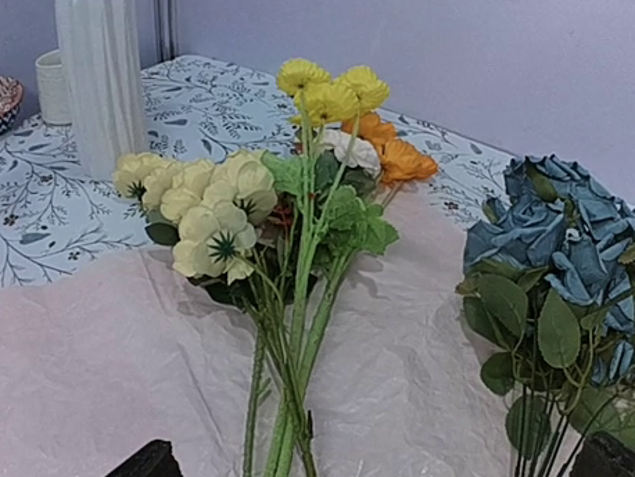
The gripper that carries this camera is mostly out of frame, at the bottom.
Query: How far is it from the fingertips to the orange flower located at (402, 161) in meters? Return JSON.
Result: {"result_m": 0.392}
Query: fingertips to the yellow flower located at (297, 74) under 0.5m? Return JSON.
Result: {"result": true}
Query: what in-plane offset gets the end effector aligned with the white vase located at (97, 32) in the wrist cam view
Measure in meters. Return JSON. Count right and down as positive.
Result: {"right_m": -0.245, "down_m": -0.097}
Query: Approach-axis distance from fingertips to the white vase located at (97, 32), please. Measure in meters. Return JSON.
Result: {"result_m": 0.327}
